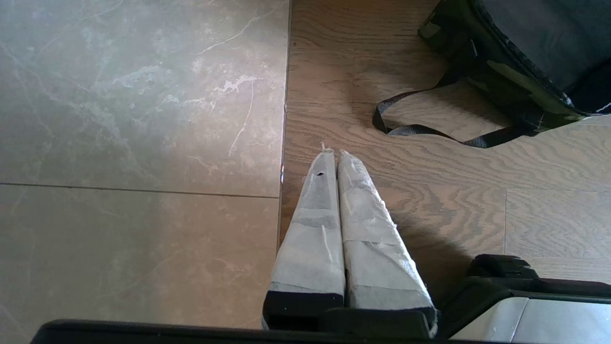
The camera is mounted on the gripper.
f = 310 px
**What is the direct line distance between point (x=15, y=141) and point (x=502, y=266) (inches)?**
About 36.8 in apart.

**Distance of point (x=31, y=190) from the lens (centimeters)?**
Somewhere near 60.4 cm.

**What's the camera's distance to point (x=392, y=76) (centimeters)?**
Estimated at 61.4 cm.

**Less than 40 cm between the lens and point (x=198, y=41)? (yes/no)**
No.

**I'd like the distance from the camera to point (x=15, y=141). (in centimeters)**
Depth: 60.7 cm.

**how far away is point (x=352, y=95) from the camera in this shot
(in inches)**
24.1 in from the camera.

